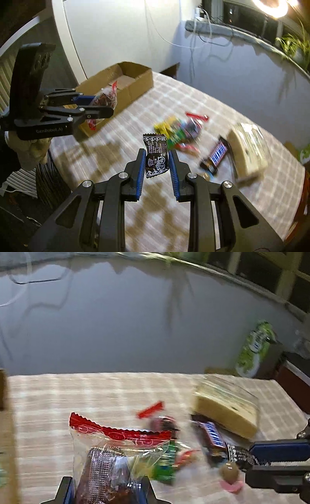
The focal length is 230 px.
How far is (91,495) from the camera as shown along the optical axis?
0.089m

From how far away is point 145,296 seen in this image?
753mm

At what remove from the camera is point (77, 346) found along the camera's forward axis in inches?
30.01

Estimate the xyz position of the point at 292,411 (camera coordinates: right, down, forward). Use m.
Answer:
(0.335, 0.060, 0.474)

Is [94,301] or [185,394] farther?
[94,301]

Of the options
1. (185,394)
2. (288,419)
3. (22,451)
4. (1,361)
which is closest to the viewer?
(22,451)

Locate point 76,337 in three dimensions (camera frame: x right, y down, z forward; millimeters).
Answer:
(-261, -146, 739)

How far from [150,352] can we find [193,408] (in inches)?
22.69

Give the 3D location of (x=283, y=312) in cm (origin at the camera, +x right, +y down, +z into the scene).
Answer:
(68.6, -37.0, 102.5)

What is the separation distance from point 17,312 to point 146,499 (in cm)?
71.5

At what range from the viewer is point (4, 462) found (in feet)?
0.616

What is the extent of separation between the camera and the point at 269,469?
133mm

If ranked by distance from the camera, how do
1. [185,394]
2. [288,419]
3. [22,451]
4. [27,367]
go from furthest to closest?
[27,367], [288,419], [185,394], [22,451]

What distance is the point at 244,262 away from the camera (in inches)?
64.70

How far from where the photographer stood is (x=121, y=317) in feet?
2.503

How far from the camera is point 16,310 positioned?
0.600 meters

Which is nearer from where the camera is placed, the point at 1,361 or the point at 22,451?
the point at 22,451

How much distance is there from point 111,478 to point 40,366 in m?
0.758

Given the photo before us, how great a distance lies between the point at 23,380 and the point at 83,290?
17.80 inches

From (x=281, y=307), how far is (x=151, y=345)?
0.727m

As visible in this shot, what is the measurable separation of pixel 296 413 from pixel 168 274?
57.7 centimetres

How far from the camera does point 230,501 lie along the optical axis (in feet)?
0.776

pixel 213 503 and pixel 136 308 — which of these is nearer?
pixel 213 503
